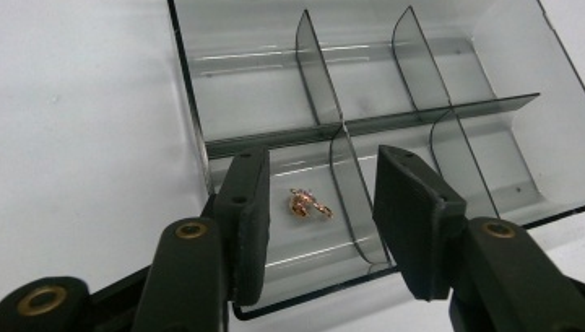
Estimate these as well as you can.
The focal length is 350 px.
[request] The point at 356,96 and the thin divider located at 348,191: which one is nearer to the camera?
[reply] The thin divider located at 348,191.
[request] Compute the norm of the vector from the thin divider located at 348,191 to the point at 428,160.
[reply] Roughly 5.6 cm.
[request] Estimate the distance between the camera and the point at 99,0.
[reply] Roughly 17.1 cm.
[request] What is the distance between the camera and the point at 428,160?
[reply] Roughly 18.4 cm.
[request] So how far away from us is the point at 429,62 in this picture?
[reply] Roughly 17.6 cm.
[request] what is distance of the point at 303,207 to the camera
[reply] Roughly 15.4 cm.
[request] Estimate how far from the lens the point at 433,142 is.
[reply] Roughly 18.4 cm.
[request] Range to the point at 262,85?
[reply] Roughly 17.5 cm.
